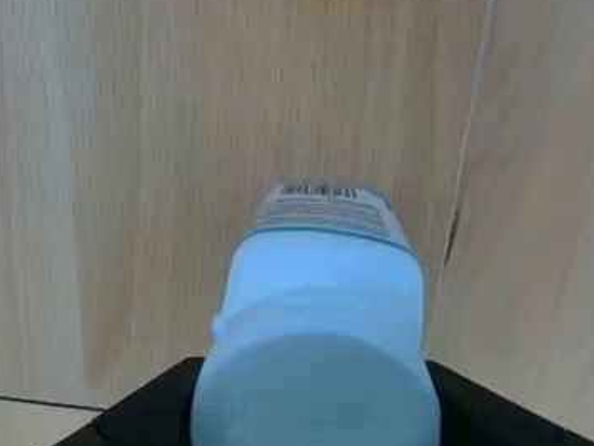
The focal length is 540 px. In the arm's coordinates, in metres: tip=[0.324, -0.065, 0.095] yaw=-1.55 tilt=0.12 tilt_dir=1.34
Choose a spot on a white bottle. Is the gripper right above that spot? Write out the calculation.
White bottle: at (317, 381)
Spot straight below the gripper: (311, 388)
Error right in the image ≈ 0.001 m
Error up in the image ≈ 0.016 m
Image right, in the arm's axes = (cos(yaw), sin(yaw)) = (cos(-1.55), sin(-1.55)) = (0.021, -1.000)
Image up, in the arm's axes = (-sin(yaw), cos(yaw)) = (1.000, 0.021)
Move = error right × image right + error up × image up = 0.001 × (0.021, -1.000) + 0.016 × (1.000, 0.021) = (0.016, -0.001) m
Target = tip + move = (0.324, -0.065) + (0.016, -0.001) = (0.340, -0.066) m
Length of the move = √(0.016² + (-0.001)²) = 0.016 m
Lined up (within 0.02 m)? 0.016 < 0.02, so yes
